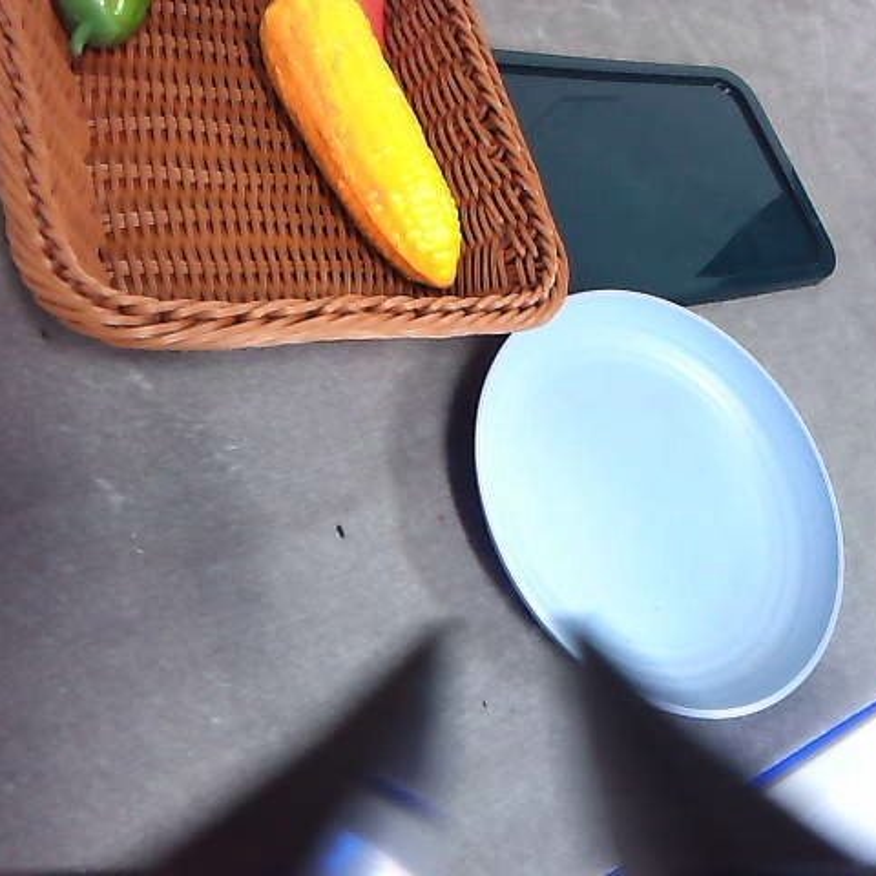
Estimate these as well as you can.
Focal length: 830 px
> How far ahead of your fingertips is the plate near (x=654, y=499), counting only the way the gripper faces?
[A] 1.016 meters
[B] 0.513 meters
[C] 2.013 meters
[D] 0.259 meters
[D]
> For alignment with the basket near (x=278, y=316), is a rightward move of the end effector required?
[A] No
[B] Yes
[A]
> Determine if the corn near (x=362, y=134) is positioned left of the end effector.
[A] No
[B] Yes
[B]
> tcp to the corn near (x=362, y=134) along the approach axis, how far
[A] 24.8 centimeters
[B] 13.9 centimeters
[A]
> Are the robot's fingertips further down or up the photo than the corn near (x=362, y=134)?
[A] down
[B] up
[A]
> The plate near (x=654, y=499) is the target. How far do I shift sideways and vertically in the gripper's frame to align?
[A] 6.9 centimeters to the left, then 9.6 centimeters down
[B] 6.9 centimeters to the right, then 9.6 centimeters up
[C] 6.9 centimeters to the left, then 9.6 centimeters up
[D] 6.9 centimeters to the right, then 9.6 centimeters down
[D]
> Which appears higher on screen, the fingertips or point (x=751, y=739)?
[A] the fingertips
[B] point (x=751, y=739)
[A]
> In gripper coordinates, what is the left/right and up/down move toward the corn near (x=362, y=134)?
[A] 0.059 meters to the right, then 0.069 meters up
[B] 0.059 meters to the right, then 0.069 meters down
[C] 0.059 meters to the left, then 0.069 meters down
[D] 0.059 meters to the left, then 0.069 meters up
[D]
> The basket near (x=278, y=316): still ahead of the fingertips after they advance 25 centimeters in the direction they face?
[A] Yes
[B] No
[B]
